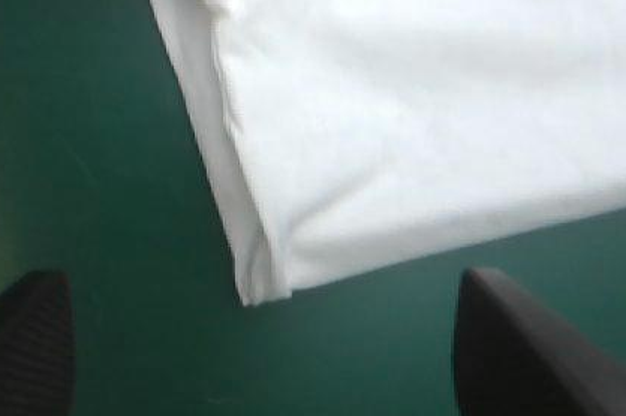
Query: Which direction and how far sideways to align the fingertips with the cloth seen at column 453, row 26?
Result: Right: 6.4 cm
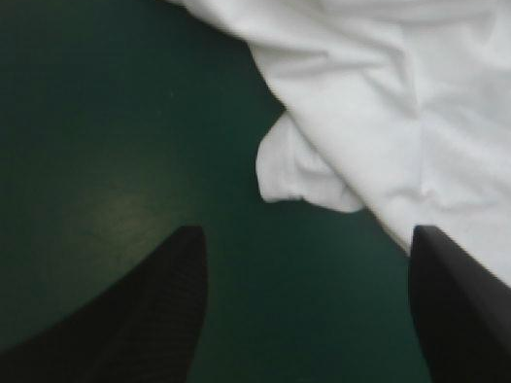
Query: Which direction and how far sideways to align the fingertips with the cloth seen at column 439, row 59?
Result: Right: 7.5 cm
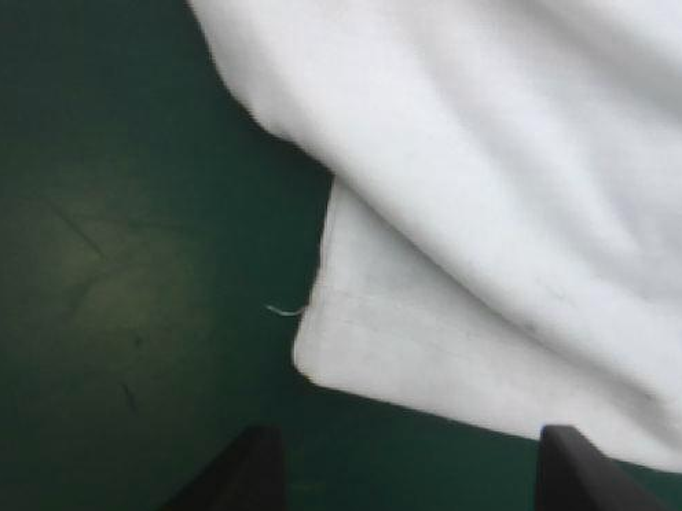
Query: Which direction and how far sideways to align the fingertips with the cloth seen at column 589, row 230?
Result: Right: 4.2 cm
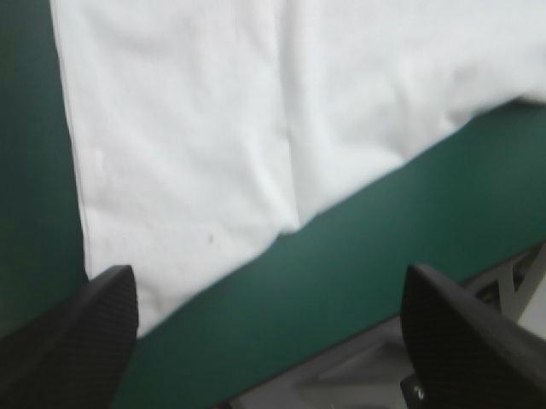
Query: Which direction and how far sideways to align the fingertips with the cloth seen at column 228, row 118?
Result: Left: 2.6 cm
